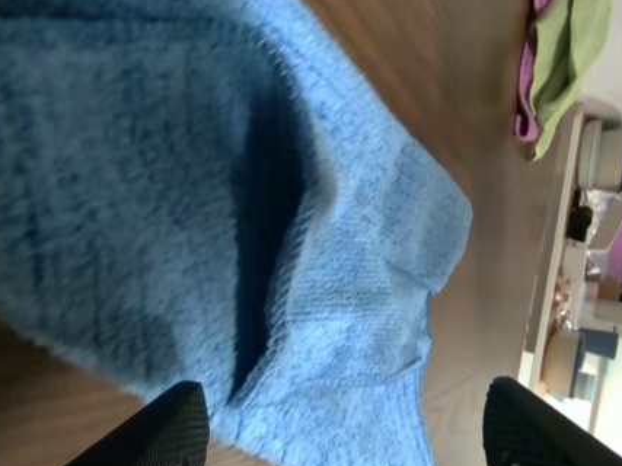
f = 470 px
If you stretched a string from pixel (504,299) straight to pixel (2,446), how long would it be? Roughly is fine. Reply in plain English.
Answer:
The vector from pixel (504,299) to pixel (2,446) has a length of 581 mm.
Work out how far pixel (13,26) is from the camera's viewpoint. Roughly is fine. Reply in plain English.
Answer:
The range from the camera to pixel (13,26) is 73 mm.
Give the depth of pixel (201,89) relative to the camera. Roughly is fine. Reply in plain English.
Answer:
Pixel (201,89) appears at a camera distance of 101 mm.
How far off is pixel (356,137) from pixel (13,26)? Roughly is fine. Reply in plain English.
Answer:
In the real scene, pixel (13,26) and pixel (356,137) are separated by 104 mm, point to point.
Quick check: how far is pixel (114,93) from pixel (8,16)? Roughly is fine. Reply in plain English.
Answer:
A straight line from pixel (114,93) to pixel (8,16) would be 19 mm long.
